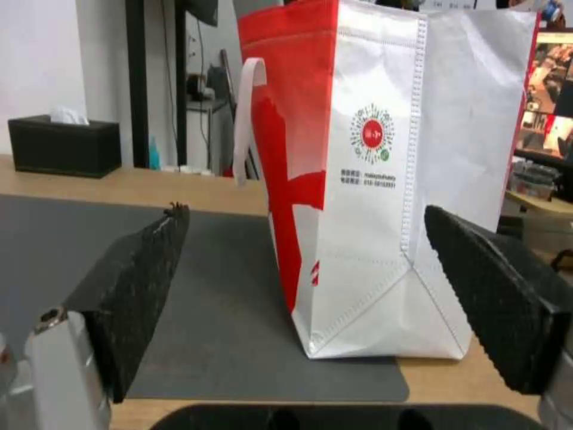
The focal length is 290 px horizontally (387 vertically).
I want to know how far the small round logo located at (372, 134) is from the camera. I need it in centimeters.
29.8cm
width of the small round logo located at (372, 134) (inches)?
1.7in
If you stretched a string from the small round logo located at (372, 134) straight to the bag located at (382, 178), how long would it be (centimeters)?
3.7cm
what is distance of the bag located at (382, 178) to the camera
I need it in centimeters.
30.3cm
